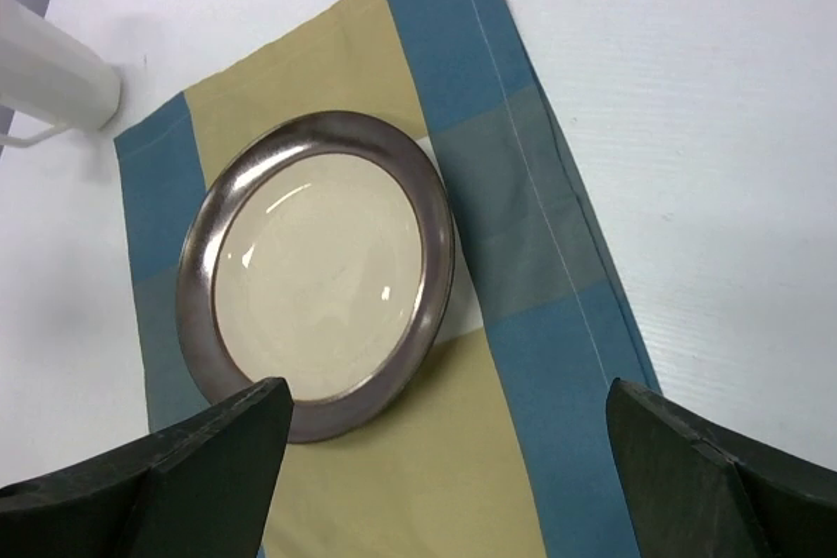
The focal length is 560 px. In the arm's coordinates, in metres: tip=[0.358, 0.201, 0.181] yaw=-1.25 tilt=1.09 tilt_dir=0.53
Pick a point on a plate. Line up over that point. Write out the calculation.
Plate: at (316, 271)
Where the gripper would land: (572, 405)
Error right in the image ≈ -0.169 m
Error up in the image ≈ 0.094 m
Image right, in the arm's axes = (cos(yaw), sin(yaw)) = (cos(-1.25), sin(-1.25)) = (0.315, -0.949)
Image up, in the arm's axes = (-sin(yaw), cos(yaw)) = (0.949, 0.315)
Move = error right × image right + error up × image up = -0.169 × (0.315, -0.949) + 0.094 × (0.949, 0.315) = (0.036, 0.190) m
Target = tip + move = (0.358, 0.201) + (0.036, 0.190) = (0.394, 0.391) m
Distance to move = √(0.036² + 0.190²) = 0.193 m
Lined up already (within 0.02 m)? 0.193 ≥ 0.02, so no
